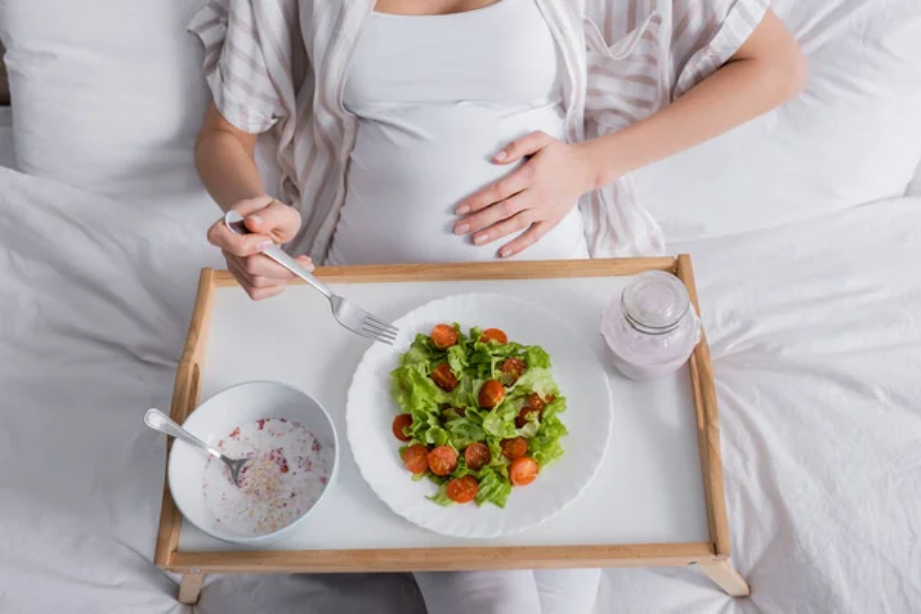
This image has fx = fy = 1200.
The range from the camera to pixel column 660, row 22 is 47.7 inches.
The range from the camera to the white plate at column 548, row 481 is 40.7 inches.
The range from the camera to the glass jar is 40.4 inches.
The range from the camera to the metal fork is 43.5 inches.
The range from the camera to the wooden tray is 39.7 inches.
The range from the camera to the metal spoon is 40.6 inches.
